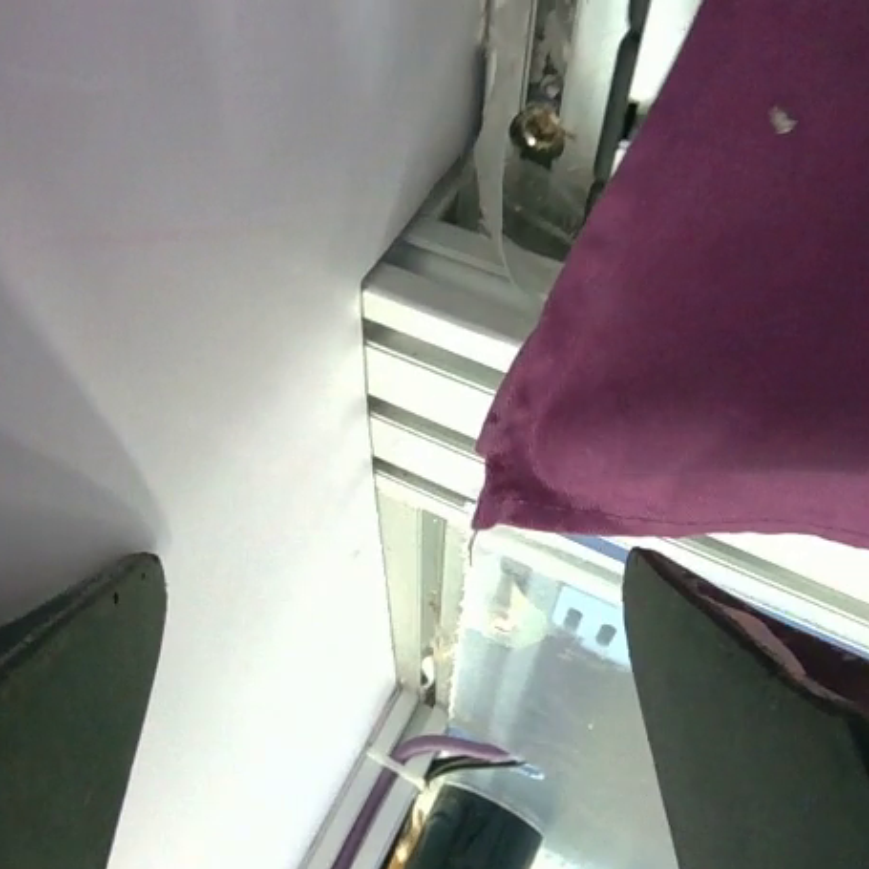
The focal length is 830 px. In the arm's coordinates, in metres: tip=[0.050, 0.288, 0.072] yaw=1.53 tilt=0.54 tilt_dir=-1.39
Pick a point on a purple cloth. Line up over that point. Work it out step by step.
Purple cloth: at (862, 344)
Where the gripper would land: (531, 342)
Error right in the picture ≈ 0.056 m
Error up in the picture ≈ 0.035 m
Picture right, in the arm's axes = (cos(yaw), sin(yaw)) = (cos(1.53), sin(1.53)) = (0.041, 0.999)
Picture up, in the arm's axes = (-sin(yaw), cos(yaw)) = (-0.999, 0.041)
Move = error right × picture right + error up × picture up = 0.056 × (0.041, 0.999) + 0.035 × (-0.999, 0.041) = (-0.033, 0.057) m
New position = tip + move = (0.050, 0.288) + (-0.033, 0.057) = (0.017, 0.345) m
Length of the move = √((-0.033)² + 0.057²) = 0.066 m
Lined up before the move (within 0.02 m)? 0.066 ≥ 0.02, so no
